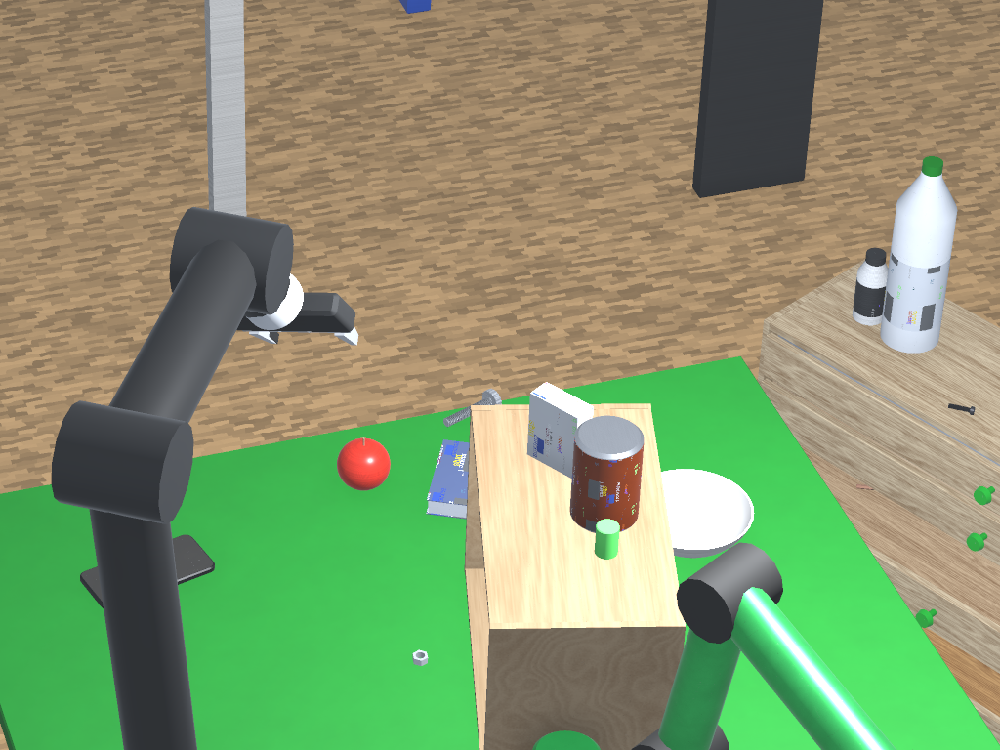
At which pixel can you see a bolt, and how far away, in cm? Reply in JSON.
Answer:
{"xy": [465, 412], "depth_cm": 408.8}

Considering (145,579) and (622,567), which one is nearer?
(145,579)

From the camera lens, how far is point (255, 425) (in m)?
5.46

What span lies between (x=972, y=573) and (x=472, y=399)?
99.1 cm

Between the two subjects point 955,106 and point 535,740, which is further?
point 955,106

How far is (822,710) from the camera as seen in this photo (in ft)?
10.07

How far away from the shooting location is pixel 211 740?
3.64 m

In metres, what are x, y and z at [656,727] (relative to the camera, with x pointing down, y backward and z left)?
(0.374, -3.532, -0.166)

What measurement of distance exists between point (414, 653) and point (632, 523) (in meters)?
0.34

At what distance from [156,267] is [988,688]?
5.564 feet

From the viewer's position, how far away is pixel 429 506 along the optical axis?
155.60 inches

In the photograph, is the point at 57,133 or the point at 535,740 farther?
the point at 57,133

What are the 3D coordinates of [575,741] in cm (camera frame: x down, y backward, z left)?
(38.6, -349.6, -8.0)

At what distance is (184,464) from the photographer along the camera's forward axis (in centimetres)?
302.3

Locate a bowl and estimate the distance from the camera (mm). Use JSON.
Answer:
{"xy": [704, 512], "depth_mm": 3969}

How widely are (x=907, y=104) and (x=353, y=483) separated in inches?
102.93

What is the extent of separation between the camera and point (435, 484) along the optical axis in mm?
3968

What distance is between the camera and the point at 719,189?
19.798 ft

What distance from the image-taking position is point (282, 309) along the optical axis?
3473 mm
